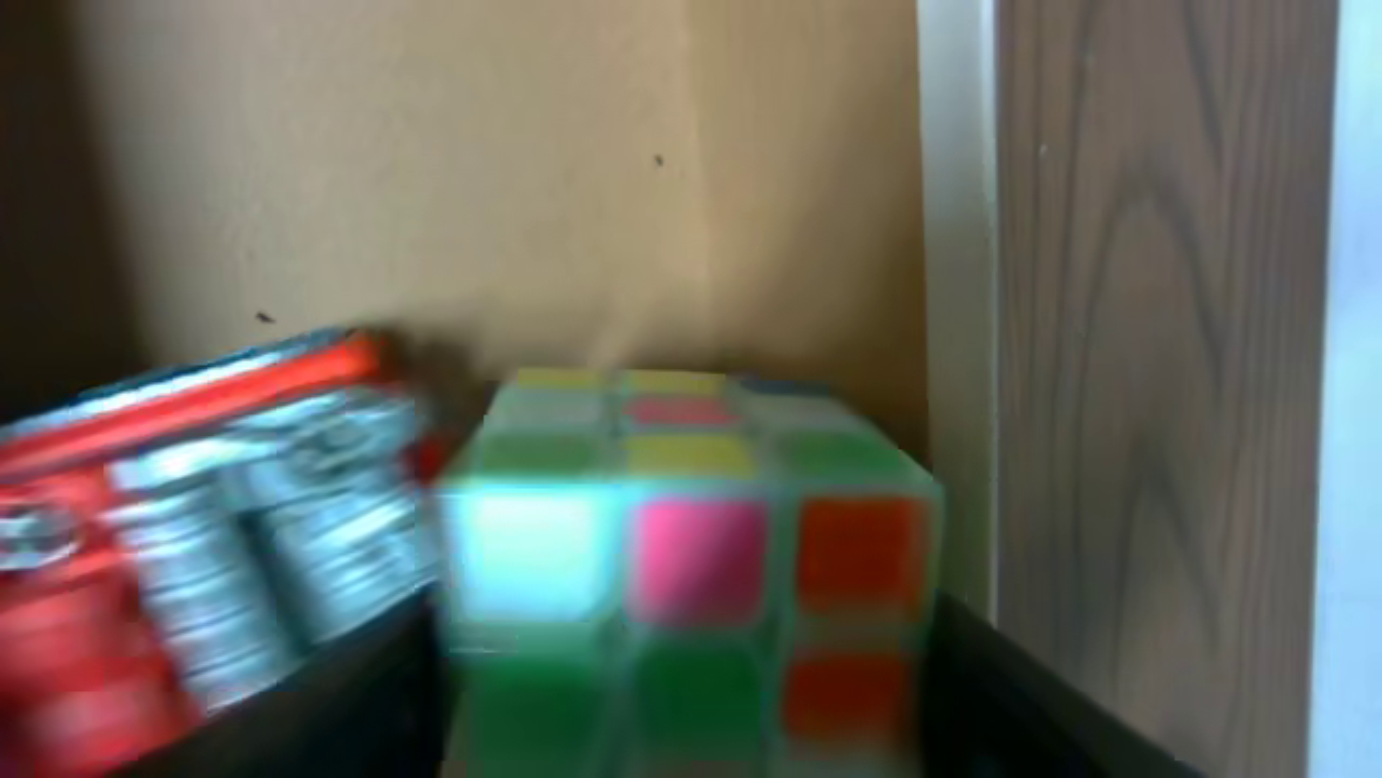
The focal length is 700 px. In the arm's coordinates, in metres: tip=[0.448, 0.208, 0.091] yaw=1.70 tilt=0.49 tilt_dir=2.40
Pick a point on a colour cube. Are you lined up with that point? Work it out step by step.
Colour cube: at (692, 565)
Going straight down, the gripper lands at: (683, 643)
Error right in the picture ~ -0.005 m
Error up in the picture ~ 0.016 m
Picture right, in the arm's axes = (cos(yaw), sin(yaw)) = (cos(1.70), sin(1.70)) = (-0.129, 0.992)
Picture up, in the arm's axes = (-sin(yaw), cos(yaw)) = (-0.992, -0.129)
Move = error right * picture right + error up * picture up = -0.005 * (-0.129, 0.992) + 0.016 * (-0.992, -0.129) = (-0.015, -0.007) m
Target = tip + move = (0.448, 0.208) + (-0.015, -0.007) = (0.433, 0.201) m
Distance to move = sqrt((-0.015)**2 + (-0.007)**2) = 0.017 m
Lined up (within 0.02 m)? 0.017 < 0.02, so yes
